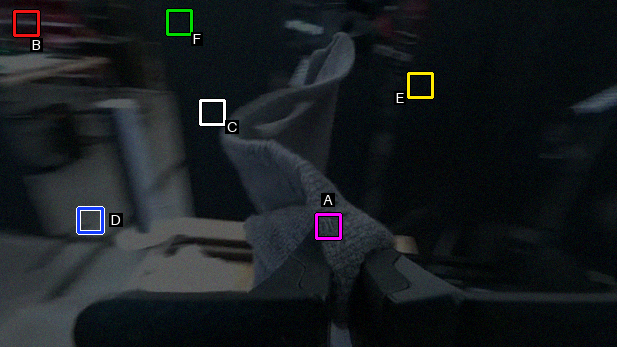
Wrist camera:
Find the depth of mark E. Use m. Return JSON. {"answer_m": 1.03}
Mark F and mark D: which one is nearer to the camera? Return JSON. {"answer": "mark F"}
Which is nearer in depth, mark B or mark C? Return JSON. {"answer": "mark C"}
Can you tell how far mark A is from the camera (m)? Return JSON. {"answer_m": 0.08}
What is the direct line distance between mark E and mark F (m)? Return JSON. {"answer_m": 0.96}
